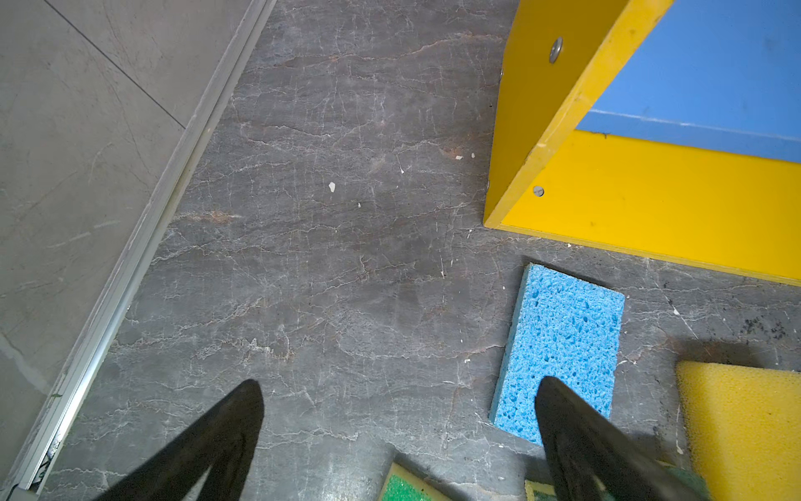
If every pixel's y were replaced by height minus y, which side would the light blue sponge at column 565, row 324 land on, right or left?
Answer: Right.
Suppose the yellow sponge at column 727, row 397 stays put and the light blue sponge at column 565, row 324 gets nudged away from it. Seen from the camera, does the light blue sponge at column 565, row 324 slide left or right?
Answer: Left.
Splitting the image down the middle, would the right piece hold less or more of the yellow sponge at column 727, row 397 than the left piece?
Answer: More.
